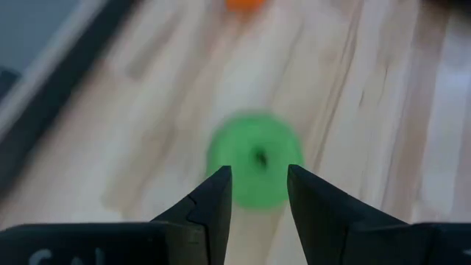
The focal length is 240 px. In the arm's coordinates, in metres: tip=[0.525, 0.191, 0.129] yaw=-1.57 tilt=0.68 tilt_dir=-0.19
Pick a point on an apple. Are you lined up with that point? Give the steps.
Apple: at (253, 159)
Going straight down, the gripper lands at: (239, 189)
Offset right in the image ≈ 0.010 m
Offset up in the image ≈ 0.021 m
Image right, in the arm's axes = (cos(yaw), sin(yaw)) = (cos(-1.57), sin(-1.57)) = (0.001, -1.000)
Image up, in the arm's axes = (-sin(yaw), cos(yaw)) = (1.000, 0.001)
Move = offset right · image right + offset up · image up = 0.010 · (0.001, -1.000) + 0.021 · (1.000, 0.001) = (0.021, -0.010) m
New position = tip + move = (0.525, 0.191) + (0.021, -0.010) = (0.546, 0.181) m
Distance to move = √(0.021² + (-0.010)²) = 0.023 m
Lined up (within 0.02 m)? 0.023 ≥ 0.02, so no
